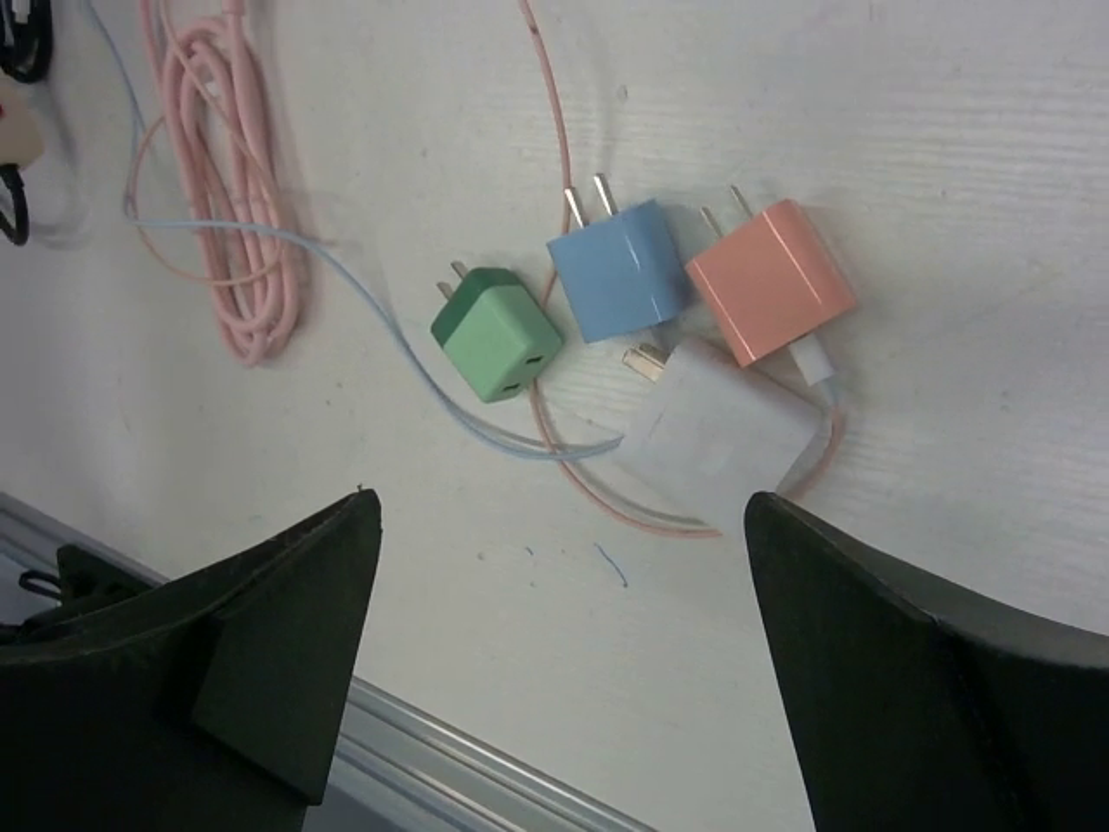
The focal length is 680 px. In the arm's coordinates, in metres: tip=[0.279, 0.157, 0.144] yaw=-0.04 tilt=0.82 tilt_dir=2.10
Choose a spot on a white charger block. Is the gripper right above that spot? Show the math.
White charger block: at (718, 434)
Spot straight below the gripper: (717, 423)
Error right in the picture ≈ 0.000 m
Error up in the picture ≈ -0.004 m
Picture right, in the arm's axes = (cos(yaw), sin(yaw)) = (cos(-0.04), sin(-0.04)) = (0.999, -0.040)
Picture up, in the arm's axes = (-sin(yaw), cos(yaw)) = (0.040, 0.999)
Move = error right × picture right + error up × picture up = 0.000 × (0.999, -0.040) + (-0.004) × (0.040, 0.999) = (0.000, -0.004) m
New position = tip + move = (0.279, 0.157) + (0.000, -0.004) = (0.279, 0.153) m
Distance to move = √(0.000² + (-0.004)²) = 0.004 m
Lined up (within 0.02 m)? 0.004 < 0.02, so yes
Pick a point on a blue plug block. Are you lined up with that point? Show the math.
Blue plug block: at (621, 273)
Spot straight below the gripper: (717, 423)
Error right in the picture ≈ -0.038 m
Error up in the picture ≈ 0.052 m
Picture right, in the arm's axes = (cos(yaw), sin(yaw)) = (cos(-0.04), sin(-0.04)) = (0.999, -0.040)
Picture up, in the arm's axes = (-sin(yaw), cos(yaw)) = (0.040, 0.999)
Move = error right × picture right + error up × picture up = -0.038 × (0.999, -0.040) + 0.052 × (0.040, 0.999) = (-0.036, 0.053) m
New position = tip + move = (0.279, 0.157) + (-0.036, 0.053) = (0.243, 0.210) m
Distance to move = √((-0.036)² + 0.053²) = 0.064 m
Lined up (within 0.02 m)? 0.064 ≥ 0.02, so no
